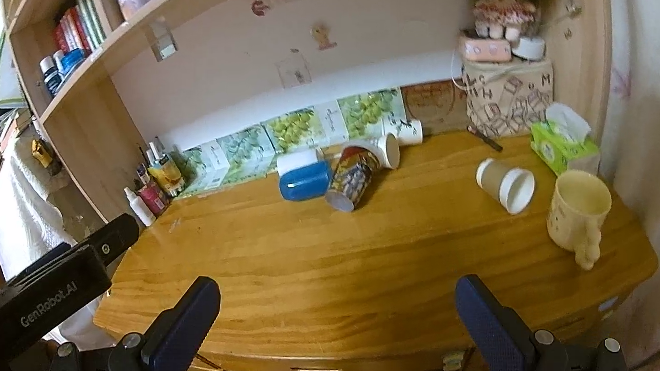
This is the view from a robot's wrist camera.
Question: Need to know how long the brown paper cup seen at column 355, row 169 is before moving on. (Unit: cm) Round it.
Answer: approximately 12 centimeters

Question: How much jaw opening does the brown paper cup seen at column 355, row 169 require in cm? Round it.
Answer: approximately 6 centimeters

